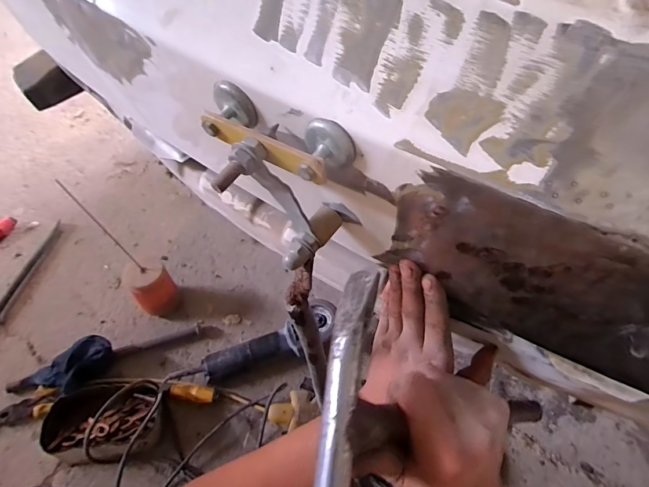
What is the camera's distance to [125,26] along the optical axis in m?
0.288

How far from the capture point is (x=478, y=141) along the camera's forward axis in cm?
19.8

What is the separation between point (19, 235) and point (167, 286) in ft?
1.624

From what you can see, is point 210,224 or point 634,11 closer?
point 634,11

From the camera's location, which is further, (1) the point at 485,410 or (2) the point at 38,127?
(2) the point at 38,127

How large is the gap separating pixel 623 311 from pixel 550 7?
0.169 meters

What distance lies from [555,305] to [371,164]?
0.149 m

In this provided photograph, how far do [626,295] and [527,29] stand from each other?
0.495 feet

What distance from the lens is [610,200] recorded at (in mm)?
183

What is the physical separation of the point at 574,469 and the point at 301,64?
0.907m

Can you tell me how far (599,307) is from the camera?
0.231 metres

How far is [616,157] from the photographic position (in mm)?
175

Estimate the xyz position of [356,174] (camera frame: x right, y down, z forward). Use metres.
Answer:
(0.021, -0.044, 0.250)

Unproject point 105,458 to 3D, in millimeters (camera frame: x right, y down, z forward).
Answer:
(-386, 380, 690)

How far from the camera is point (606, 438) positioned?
797 millimetres

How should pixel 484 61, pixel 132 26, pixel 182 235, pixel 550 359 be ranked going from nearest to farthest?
pixel 484 61
pixel 132 26
pixel 550 359
pixel 182 235

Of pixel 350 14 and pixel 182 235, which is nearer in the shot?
pixel 350 14

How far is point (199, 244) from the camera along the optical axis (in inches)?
39.75

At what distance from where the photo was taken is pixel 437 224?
247 mm

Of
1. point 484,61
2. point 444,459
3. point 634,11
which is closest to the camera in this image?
point 634,11

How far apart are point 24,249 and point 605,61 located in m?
1.221

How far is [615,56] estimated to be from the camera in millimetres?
155

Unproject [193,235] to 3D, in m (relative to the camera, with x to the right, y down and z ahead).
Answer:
(-0.342, -0.020, 1.023)
